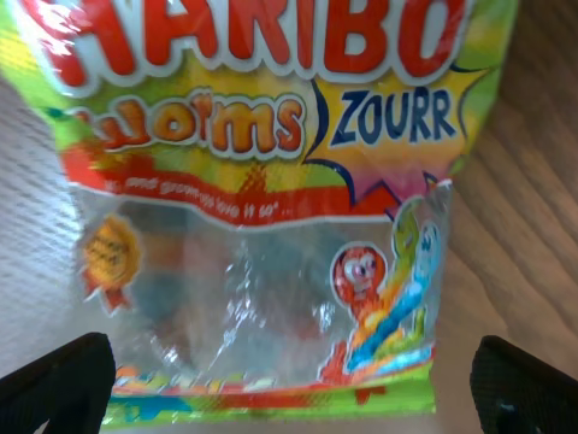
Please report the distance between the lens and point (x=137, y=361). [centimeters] Its depth is about 12.0 centimeters.
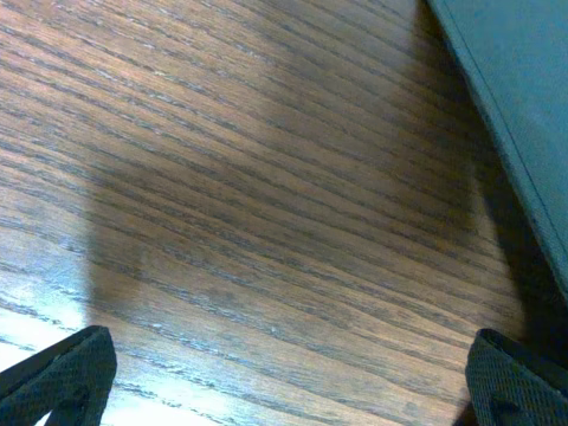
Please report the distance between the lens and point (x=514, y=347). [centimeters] Its depth is about 7.9 centimeters.
